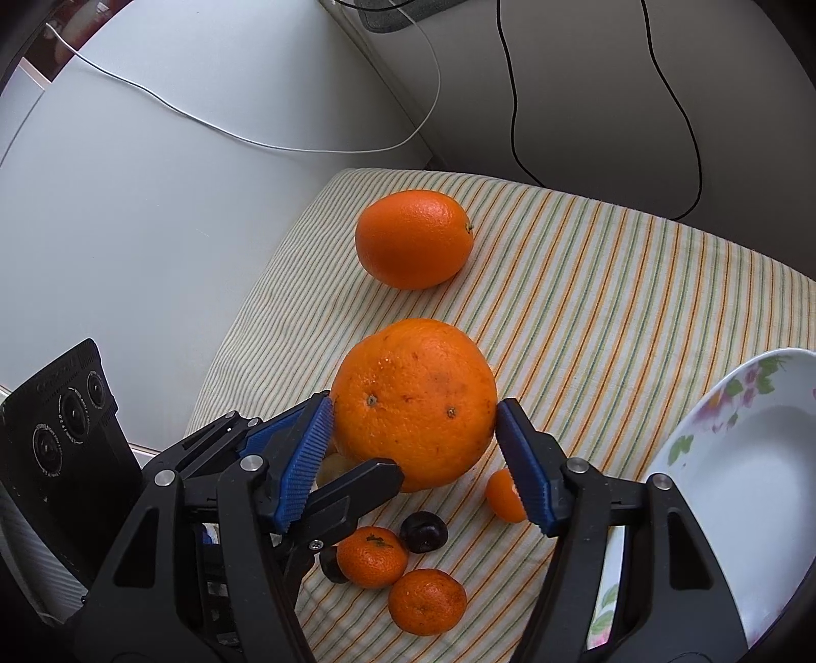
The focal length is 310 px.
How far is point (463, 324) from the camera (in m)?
0.189
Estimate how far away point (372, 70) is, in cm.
34.4
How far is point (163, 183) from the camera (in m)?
0.231
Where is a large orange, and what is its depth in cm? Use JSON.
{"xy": [414, 390], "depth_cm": 11.1}
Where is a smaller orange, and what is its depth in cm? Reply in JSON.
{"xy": [372, 558], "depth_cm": 12.3}
